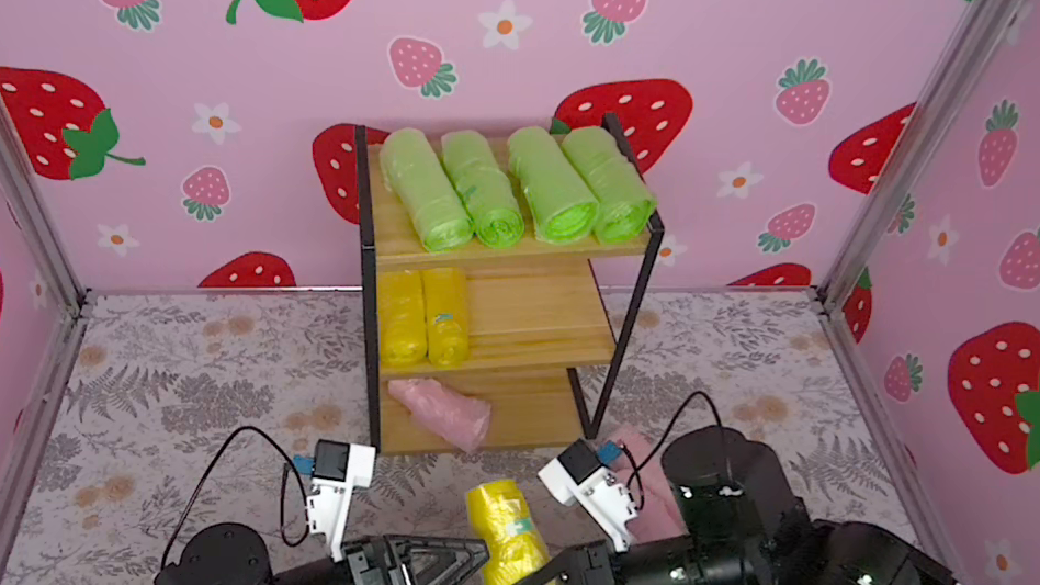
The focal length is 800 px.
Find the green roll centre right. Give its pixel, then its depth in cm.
(620, 202), 77.2 cm
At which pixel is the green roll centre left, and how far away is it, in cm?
(565, 211), 78.3 cm
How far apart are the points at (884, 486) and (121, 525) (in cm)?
96.0
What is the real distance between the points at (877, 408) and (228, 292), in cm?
97.7
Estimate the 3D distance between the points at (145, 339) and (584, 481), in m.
0.784
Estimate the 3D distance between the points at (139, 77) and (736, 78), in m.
0.747
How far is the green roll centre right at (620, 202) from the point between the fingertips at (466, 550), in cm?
37.0
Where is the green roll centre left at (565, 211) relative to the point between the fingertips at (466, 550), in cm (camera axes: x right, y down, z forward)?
10.7, -29.8, 14.9
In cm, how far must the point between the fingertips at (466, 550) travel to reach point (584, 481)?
10.7
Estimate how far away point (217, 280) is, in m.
1.256
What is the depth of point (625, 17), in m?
0.943
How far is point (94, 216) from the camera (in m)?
1.141
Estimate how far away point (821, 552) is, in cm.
50.8
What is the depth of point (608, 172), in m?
0.801
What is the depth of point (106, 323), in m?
1.204
